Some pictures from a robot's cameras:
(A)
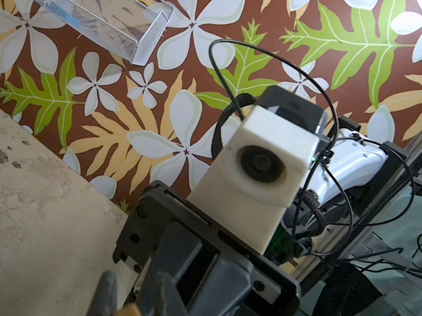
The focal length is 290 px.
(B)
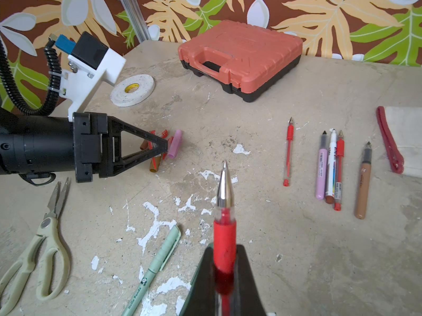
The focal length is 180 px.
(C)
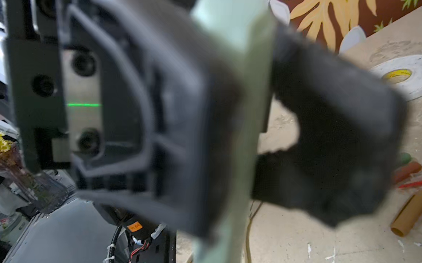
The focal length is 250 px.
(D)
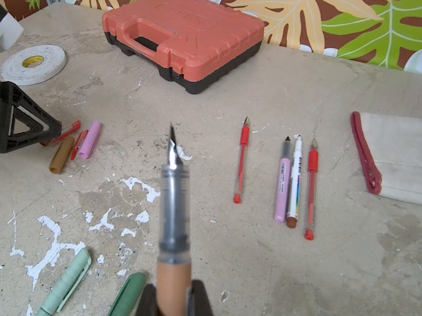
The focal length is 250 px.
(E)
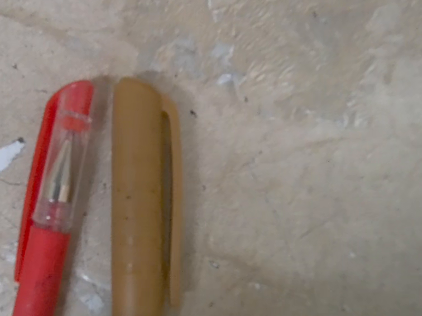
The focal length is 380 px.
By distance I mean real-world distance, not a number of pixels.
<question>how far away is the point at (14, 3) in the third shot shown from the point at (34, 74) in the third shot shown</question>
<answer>0.021 metres</answer>
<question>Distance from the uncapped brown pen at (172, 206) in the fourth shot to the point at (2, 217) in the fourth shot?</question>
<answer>0.292 metres</answer>
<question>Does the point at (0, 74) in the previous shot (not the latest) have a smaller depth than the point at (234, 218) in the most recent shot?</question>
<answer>Nope</answer>
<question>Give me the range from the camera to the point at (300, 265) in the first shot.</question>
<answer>0.767 metres</answer>
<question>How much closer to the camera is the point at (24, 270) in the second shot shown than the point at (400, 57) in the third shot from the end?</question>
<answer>0.212 metres</answer>
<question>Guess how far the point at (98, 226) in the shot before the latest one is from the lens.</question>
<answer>0.261 metres</answer>
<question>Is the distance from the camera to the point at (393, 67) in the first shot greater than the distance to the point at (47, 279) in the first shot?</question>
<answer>Yep</answer>
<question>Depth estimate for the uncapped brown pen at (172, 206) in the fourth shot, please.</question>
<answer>0.081 metres</answer>
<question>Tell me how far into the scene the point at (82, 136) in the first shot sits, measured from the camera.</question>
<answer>0.694 metres</answer>
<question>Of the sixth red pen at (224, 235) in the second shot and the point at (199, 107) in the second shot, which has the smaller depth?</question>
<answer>The sixth red pen at (224, 235) in the second shot</answer>
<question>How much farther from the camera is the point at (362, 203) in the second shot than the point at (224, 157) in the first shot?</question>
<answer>0.080 metres</answer>
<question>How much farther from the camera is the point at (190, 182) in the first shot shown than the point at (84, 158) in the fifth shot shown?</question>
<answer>0.637 metres</answer>
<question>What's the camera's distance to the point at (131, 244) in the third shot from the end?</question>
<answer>0.427 metres</answer>
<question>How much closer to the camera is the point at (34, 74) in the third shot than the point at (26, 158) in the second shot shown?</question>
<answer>0.088 metres</answer>
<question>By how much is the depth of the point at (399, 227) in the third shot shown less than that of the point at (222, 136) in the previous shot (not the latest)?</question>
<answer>0.120 metres</answer>
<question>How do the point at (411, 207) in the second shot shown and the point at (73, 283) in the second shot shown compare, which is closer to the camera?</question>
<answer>The point at (411, 207) in the second shot shown</answer>
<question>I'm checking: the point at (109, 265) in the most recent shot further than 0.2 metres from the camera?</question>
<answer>Nope</answer>
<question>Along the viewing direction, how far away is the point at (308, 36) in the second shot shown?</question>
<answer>0.445 metres</answer>
